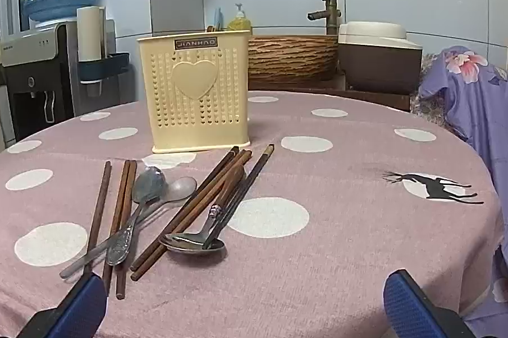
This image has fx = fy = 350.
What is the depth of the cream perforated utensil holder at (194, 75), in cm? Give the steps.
Actual size ≈ 13.0 cm
Edges: (146, 96), (247, 87)
Size in the image = sqrt((247 - 146)^2 + (96 - 87)^2) = 101 px
Distance = focal length * actual size / size in the image = 350 * 13.0 / 101 = 45.0 cm
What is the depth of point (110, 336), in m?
0.17
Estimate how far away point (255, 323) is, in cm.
18.2
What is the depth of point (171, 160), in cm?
42.2
